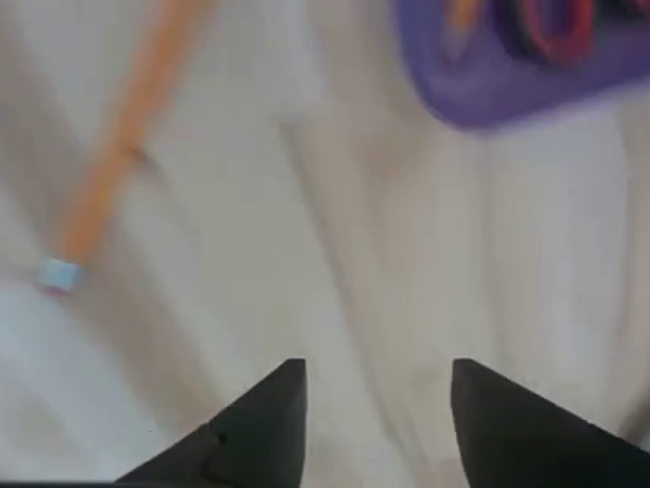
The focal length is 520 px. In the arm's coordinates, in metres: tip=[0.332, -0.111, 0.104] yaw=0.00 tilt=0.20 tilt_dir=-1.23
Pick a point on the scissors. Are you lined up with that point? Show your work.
Scissors: at (557, 48)
Going straight down, the gripper lands at: (338, 186)
Error right in the picture ≈ 0.074 m
Error up in the picture ≈ 0.051 m
Picture right, in the arm's axes = (cos(yaw), sin(yaw)) = (cos(0.00), sin(0.00)) = (1.000, 0.000)
Picture up, in the arm's axes = (-sin(yaw), cos(yaw)) = (0.000, 1.000)
Move = error right * picture right + error up * picture up = 0.074 * (1.000, 0.000) + 0.051 * (0.000, 1.000) = (0.074, 0.051) m
Target = tip + move = (0.332, -0.111) + (0.074, 0.051) = (0.406, -0.060) m
Length of the move = sqrt(0.074^2 + 0.051^2) = 0.090 m
Lined up (within 0.02 m)? 0.090 >= 0.02, so no
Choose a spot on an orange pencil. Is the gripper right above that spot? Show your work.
Orange pencil: at (161, 58)
Going straight down, the gripper lands at: (338, 186)
Error right in the picture ≈ -0.062 m
Error up in the picture ≈ 0.049 m
Picture right, in the arm's axes = (cos(yaw), sin(yaw)) = (cos(0.00), sin(0.00)) = (1.000, 0.000)
Picture up, in the arm's axes = (-sin(yaw), cos(yaw)) = (0.000, 1.000)
Move = error right * picture right + error up * picture up = -0.062 * (1.000, 0.000) + 0.049 * (0.000, 1.000) = (-0.062, 0.049) m
Target = tip + move = (0.332, -0.111) + (-0.062, 0.049) = (0.270, -0.062) m
Length of the move = sqrt((-0.062)^2 + 0.049^2) = 0.079 m
Lined up (within 0.02 m)? 0.079 >= 0.02, so no
